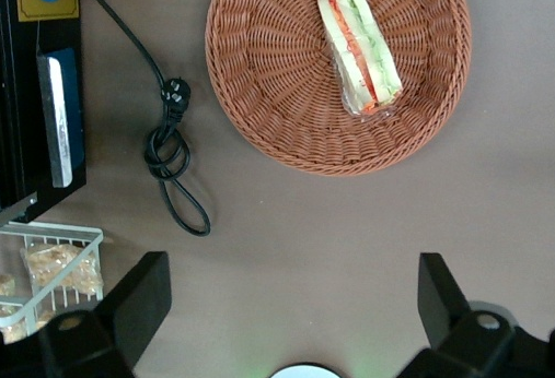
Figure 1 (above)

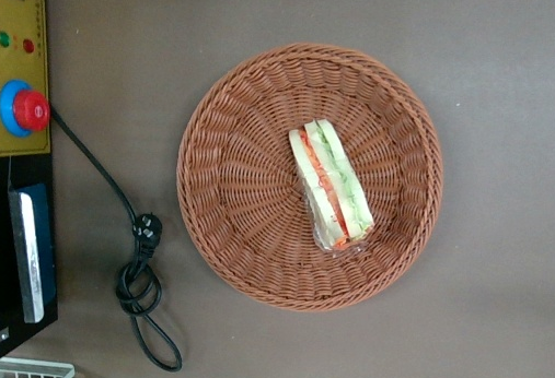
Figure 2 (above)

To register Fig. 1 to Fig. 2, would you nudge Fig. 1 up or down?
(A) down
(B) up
A
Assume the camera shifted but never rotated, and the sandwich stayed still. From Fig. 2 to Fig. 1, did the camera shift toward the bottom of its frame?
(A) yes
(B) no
A
